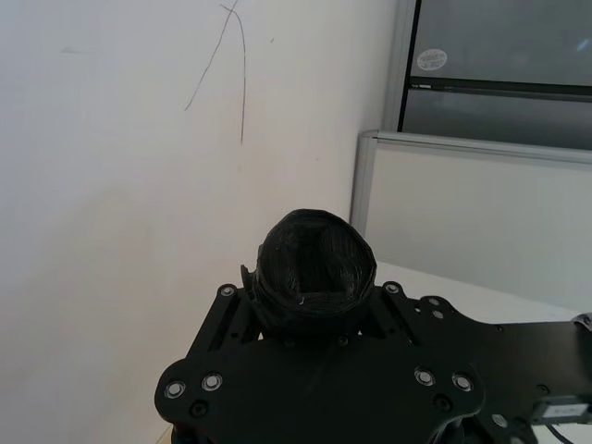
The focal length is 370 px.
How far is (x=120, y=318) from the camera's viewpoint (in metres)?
0.267

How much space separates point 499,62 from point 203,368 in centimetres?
135.9

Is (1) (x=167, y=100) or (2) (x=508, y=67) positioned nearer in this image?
(1) (x=167, y=100)

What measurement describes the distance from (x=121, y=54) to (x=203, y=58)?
0.086 meters

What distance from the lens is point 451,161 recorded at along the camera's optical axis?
3.028 ft

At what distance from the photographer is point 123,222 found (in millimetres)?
253

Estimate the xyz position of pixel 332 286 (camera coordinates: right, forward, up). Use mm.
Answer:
(15, 144, -25)

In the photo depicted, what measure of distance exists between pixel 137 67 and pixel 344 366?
0.722 ft

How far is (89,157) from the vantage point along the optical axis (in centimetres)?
21.5

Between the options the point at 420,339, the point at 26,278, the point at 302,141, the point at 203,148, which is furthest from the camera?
the point at 302,141

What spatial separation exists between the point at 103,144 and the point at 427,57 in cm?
125.0

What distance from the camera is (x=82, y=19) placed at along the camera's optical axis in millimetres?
190

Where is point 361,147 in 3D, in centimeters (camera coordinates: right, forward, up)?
(18.1, 99.7, 20.8)

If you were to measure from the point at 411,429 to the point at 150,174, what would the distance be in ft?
0.788

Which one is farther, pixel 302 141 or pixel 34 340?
pixel 302 141

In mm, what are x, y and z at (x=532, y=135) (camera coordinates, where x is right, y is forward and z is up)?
(775, 1178, 287)

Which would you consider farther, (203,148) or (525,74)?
(525,74)

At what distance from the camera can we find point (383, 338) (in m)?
0.135

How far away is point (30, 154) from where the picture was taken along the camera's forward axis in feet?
0.591

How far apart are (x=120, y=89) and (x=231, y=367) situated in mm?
190

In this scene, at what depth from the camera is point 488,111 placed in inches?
47.36

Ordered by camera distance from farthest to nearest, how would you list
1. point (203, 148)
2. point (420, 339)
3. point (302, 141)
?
point (302, 141) > point (203, 148) > point (420, 339)

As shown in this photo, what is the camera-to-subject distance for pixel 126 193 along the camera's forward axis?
0.820 feet
